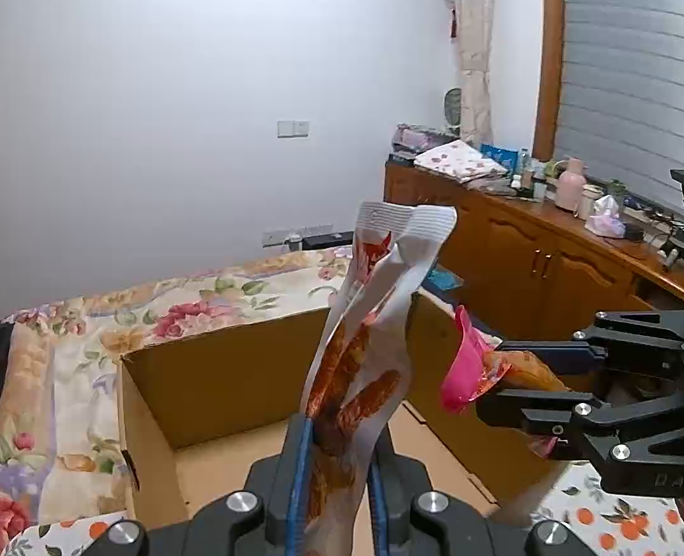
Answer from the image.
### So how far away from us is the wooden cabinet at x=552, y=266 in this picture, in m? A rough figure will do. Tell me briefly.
The depth is 1.36 m.

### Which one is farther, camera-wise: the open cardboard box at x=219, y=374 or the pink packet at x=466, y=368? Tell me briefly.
the open cardboard box

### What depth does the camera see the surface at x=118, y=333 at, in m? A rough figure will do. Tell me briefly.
It's about 0.96 m away.

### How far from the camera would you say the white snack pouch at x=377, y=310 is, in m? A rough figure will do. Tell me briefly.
Somewhere near 0.10 m.

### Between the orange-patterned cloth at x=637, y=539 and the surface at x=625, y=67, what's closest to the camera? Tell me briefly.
The closer one is the orange-patterned cloth at x=637, y=539.

